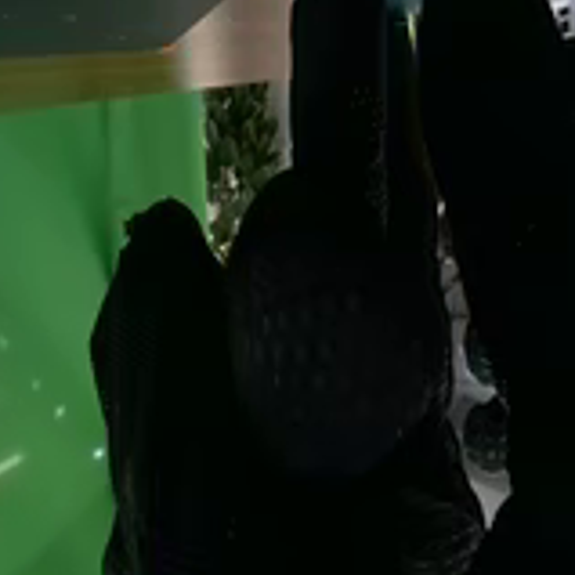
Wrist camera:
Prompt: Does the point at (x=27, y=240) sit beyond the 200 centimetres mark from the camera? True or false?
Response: False.

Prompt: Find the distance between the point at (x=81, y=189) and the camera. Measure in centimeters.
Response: Looks like 116.7 centimetres.

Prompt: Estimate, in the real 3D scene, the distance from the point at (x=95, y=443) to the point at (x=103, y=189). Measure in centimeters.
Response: Approximately 42.1 centimetres.

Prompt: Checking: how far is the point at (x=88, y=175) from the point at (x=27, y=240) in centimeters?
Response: Best guess: 19.9 centimetres.

